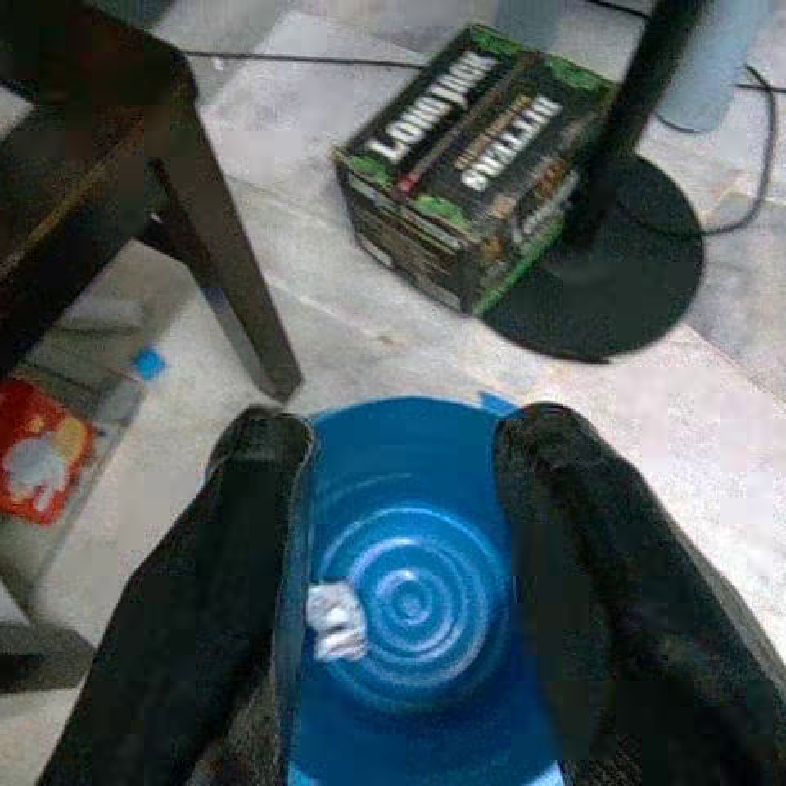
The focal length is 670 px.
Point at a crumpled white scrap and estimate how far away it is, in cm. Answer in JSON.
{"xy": [334, 618], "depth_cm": 61.7}
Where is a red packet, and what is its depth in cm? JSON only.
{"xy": [9, 462], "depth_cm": 58.9}
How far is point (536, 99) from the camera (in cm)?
64.3
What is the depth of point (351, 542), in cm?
65.5
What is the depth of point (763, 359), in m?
0.700
